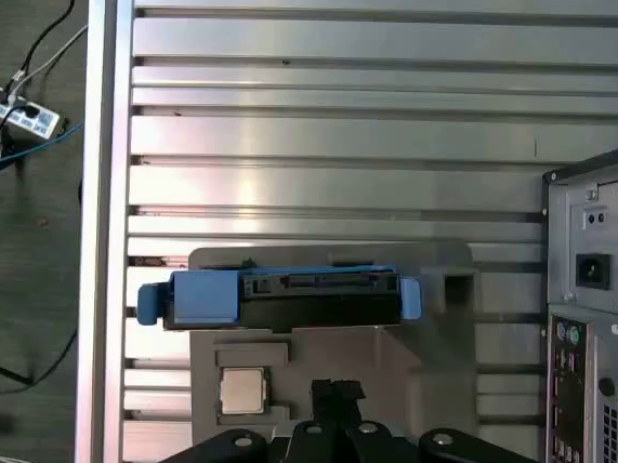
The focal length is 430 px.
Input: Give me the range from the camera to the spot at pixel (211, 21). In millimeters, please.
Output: around 345mm
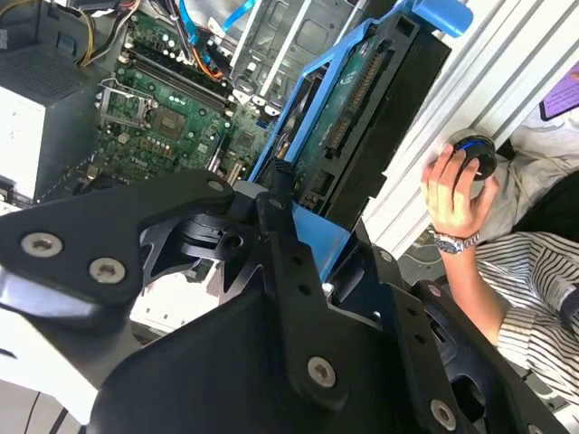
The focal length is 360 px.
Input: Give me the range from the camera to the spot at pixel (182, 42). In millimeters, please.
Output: around 412mm
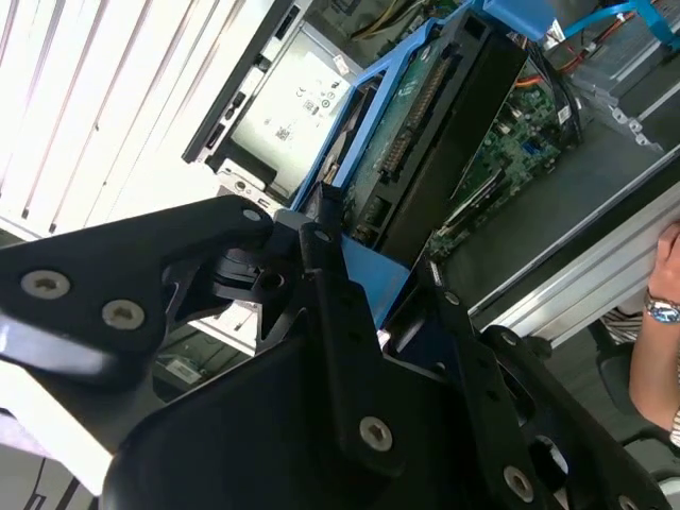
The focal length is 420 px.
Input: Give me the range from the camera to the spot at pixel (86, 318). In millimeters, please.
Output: around 64mm
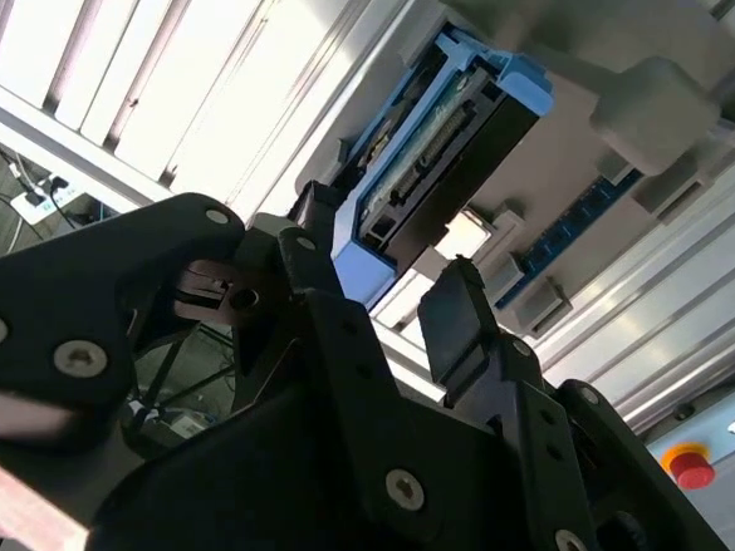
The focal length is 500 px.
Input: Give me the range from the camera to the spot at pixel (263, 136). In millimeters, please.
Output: around 313mm
